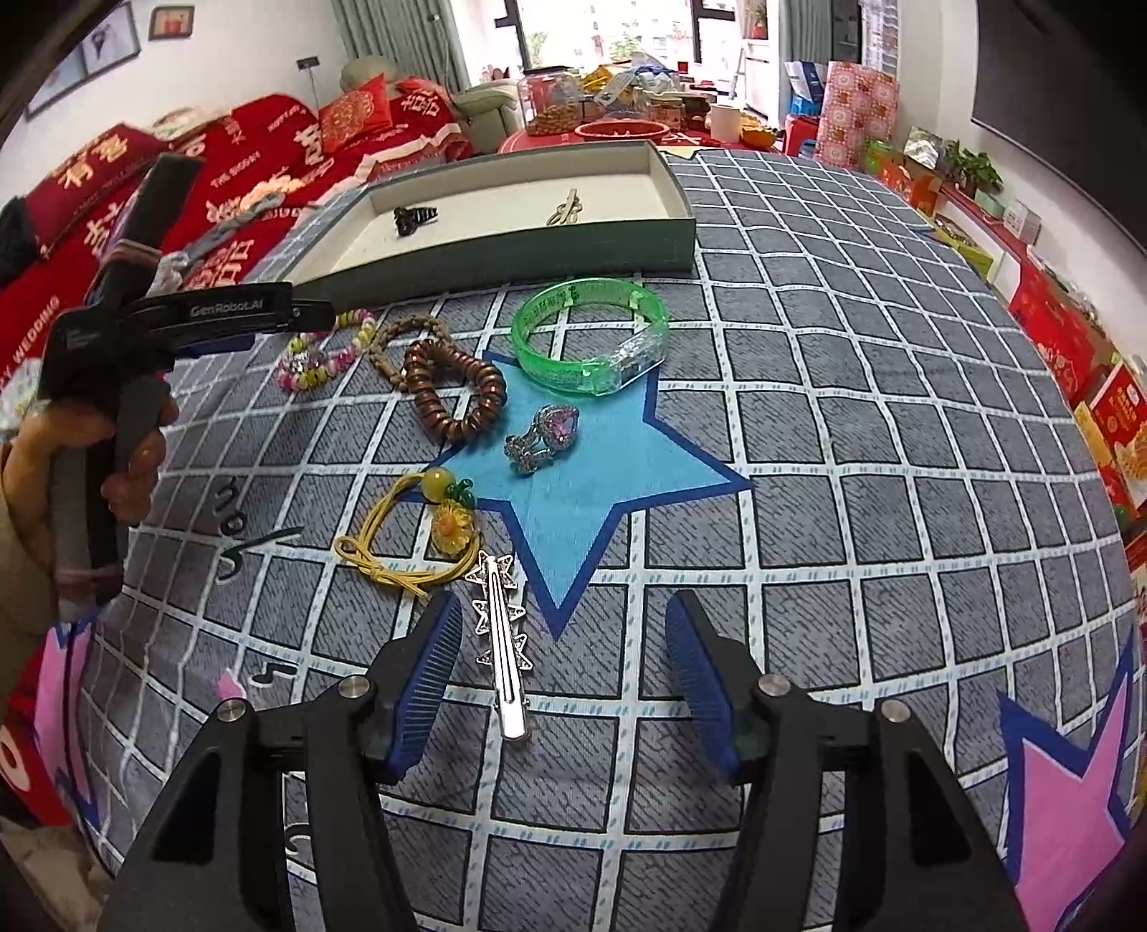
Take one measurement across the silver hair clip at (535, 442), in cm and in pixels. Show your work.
Physical size ≈ 3.2 cm
Edges: (511, 461), (578, 410)
Size in the image = √((578 - 511)² + (461 - 410)²) = 84 px
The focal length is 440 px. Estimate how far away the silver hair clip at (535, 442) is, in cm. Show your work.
Depth = focal length · physical size / size in the image = 440 · 3.2 / 84 = 16.8 cm
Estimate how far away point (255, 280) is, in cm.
35.6
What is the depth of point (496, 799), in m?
0.11
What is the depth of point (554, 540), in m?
0.15
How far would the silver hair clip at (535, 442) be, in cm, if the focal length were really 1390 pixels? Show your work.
Depth = focal length · physical size / size in the image = 1390 · 3.2 / 84 = 53.0 cm
